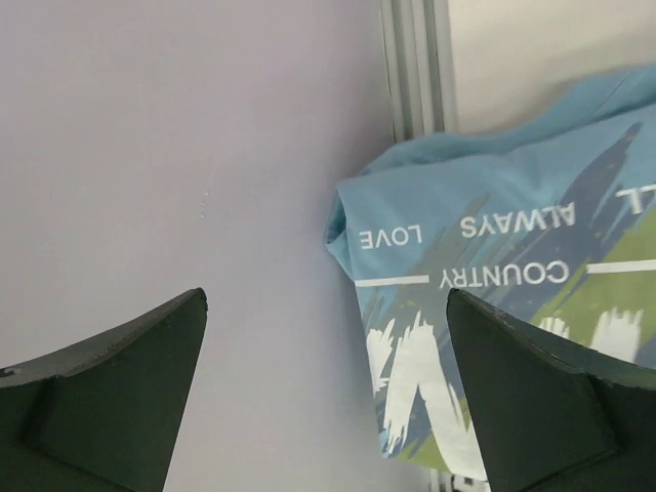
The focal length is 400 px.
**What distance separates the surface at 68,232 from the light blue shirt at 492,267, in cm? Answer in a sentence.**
It comes to 22.0 cm.

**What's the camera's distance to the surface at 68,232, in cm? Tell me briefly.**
Approximately 16.0 cm.

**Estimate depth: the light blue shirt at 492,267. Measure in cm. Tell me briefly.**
24.3 cm, roughly.

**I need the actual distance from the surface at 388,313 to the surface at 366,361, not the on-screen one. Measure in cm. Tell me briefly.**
Just about 9.3 cm.

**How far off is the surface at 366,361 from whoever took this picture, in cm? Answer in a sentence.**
It's roughly 36.2 cm from the lens.

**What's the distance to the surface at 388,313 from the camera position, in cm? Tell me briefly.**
28.7 cm from the camera.

